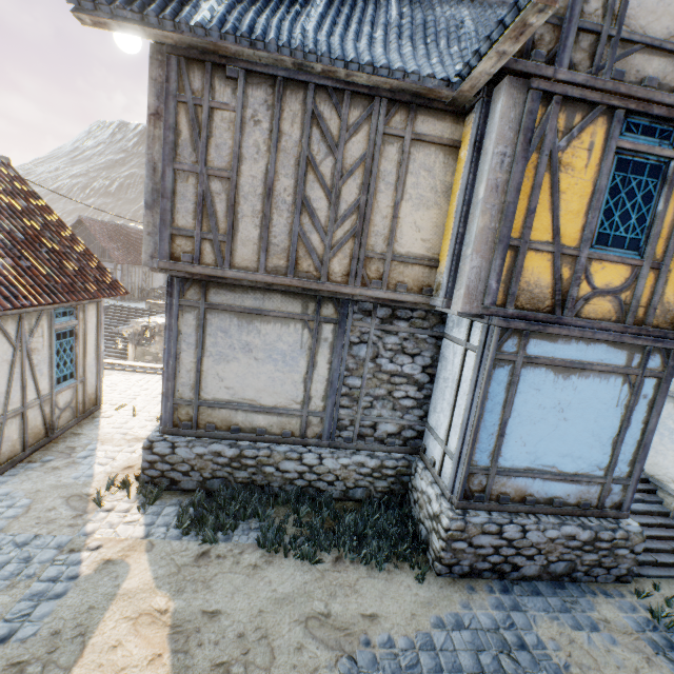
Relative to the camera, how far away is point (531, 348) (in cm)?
486

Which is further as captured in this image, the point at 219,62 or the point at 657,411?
the point at 657,411

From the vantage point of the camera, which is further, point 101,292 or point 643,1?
point 101,292

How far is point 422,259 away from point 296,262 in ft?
6.62

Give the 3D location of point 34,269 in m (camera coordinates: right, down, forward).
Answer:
(-6.08, -1.36, 6.77)

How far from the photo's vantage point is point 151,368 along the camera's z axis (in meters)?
12.2

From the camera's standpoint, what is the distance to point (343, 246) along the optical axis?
5.29 meters

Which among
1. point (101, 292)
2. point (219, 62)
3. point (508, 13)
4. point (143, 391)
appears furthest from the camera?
point (143, 391)

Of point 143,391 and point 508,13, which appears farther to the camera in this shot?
point 143,391

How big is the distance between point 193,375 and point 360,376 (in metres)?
3.04

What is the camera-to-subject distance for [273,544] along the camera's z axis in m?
5.10

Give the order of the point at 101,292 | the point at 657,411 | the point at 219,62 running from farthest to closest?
the point at 101,292, the point at 657,411, the point at 219,62

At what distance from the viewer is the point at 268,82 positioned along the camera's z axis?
4762mm

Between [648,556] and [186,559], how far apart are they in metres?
7.72

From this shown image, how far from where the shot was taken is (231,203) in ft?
16.3

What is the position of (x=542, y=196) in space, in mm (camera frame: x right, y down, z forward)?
(2773, -1894, 4539)

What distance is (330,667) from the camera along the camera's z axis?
3.76 m

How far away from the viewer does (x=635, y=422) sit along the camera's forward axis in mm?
5262

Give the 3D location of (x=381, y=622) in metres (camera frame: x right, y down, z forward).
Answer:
(0.57, 3.67, 4.32)

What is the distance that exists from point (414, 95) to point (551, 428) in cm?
537

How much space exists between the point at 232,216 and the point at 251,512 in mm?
4968

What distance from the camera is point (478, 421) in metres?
4.96

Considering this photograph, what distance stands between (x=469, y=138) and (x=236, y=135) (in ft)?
11.0
